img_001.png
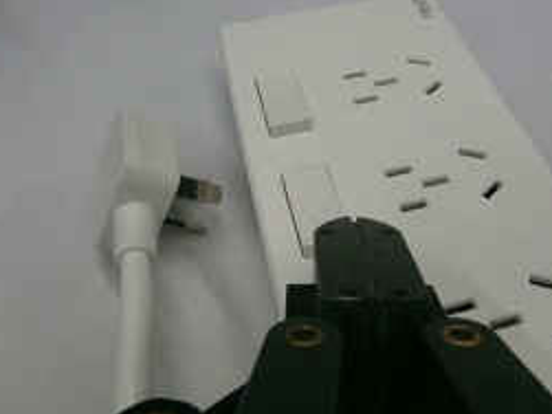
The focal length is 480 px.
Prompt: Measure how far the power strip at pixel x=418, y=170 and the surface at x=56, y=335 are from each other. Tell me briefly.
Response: 11.7 centimetres

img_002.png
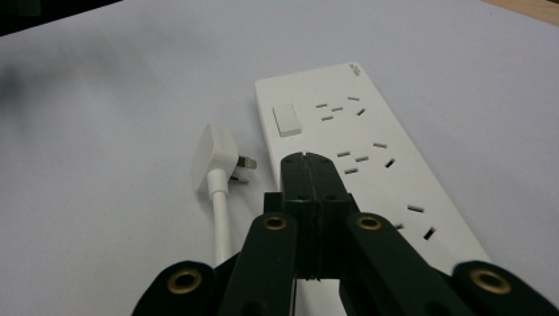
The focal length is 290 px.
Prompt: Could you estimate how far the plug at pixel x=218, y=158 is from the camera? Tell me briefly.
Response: Estimated at 16.1 centimetres.

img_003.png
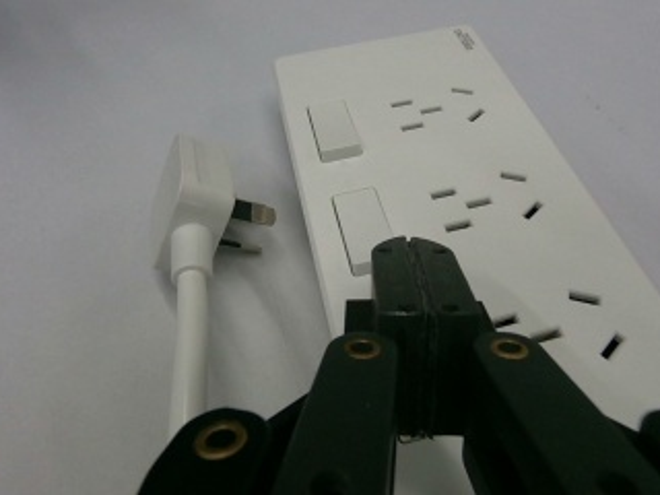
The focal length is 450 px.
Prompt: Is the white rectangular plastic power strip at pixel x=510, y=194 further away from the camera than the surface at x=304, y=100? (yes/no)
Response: No.

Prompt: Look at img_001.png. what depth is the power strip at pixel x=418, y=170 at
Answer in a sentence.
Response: The camera is 13.6 centimetres from the power strip at pixel x=418, y=170.

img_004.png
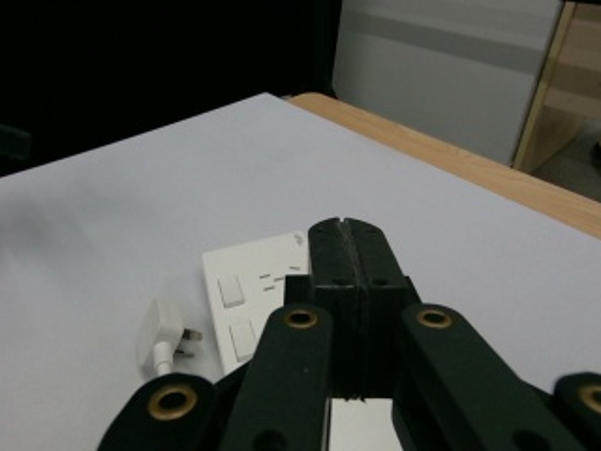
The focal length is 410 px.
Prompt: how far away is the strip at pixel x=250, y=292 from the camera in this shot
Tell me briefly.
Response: Estimated at 28.8 centimetres.

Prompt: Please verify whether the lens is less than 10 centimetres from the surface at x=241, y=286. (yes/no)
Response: No.

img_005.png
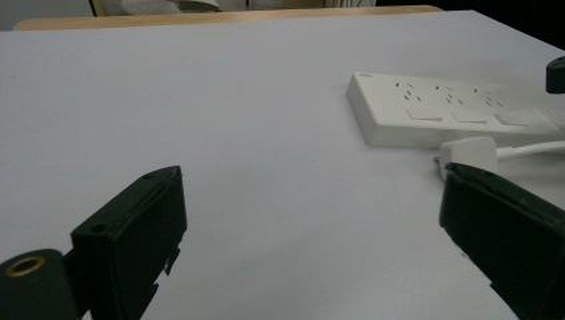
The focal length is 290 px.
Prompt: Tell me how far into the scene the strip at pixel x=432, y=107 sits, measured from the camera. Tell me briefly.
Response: Depth: 26.4 centimetres.

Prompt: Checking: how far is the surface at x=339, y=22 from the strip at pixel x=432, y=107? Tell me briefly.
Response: Best guess: 27.0 centimetres.

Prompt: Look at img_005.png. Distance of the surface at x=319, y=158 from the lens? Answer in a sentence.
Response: It's 23.4 centimetres away.

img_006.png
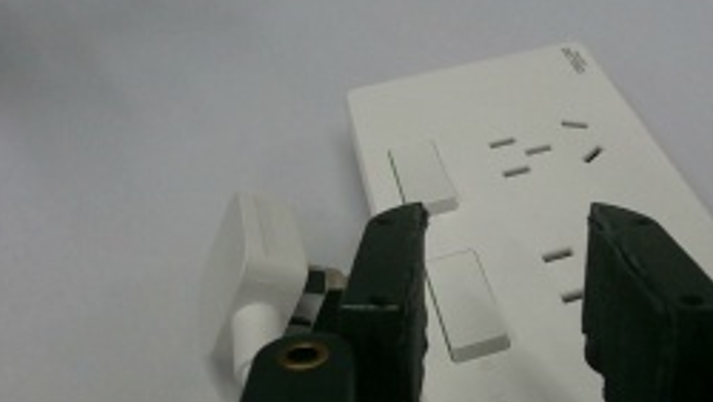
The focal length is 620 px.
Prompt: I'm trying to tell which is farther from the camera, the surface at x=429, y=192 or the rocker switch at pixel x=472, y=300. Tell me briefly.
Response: The surface at x=429, y=192.

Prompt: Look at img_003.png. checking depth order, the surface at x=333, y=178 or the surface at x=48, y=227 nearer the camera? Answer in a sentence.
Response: The surface at x=333, y=178 is in front.

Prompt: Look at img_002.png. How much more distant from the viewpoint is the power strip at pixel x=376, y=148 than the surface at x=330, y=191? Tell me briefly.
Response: Close to 8.9 centimetres.

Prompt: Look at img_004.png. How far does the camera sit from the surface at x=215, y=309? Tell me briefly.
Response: 27.8 centimetres, roughly.

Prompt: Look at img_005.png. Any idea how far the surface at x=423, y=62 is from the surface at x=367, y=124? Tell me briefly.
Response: About 21.1 centimetres, straight-line.

